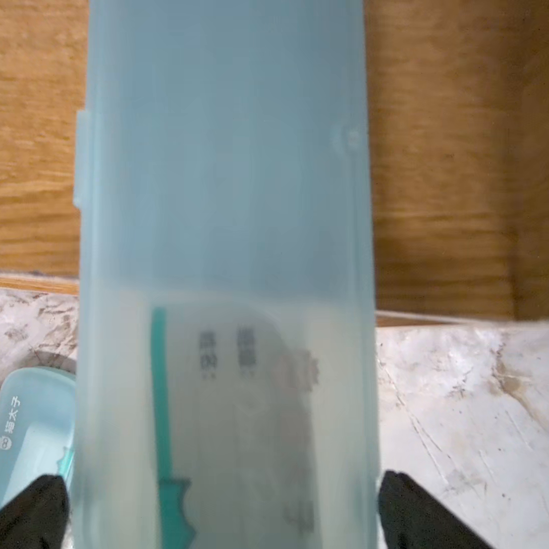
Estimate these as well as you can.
sideways and vertical correction to aim the gripper at the light blue case located at (224, 488)? (Unit: m) Answer in JSON. Use signs: + is right and down.
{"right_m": -0.001, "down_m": -0.015}
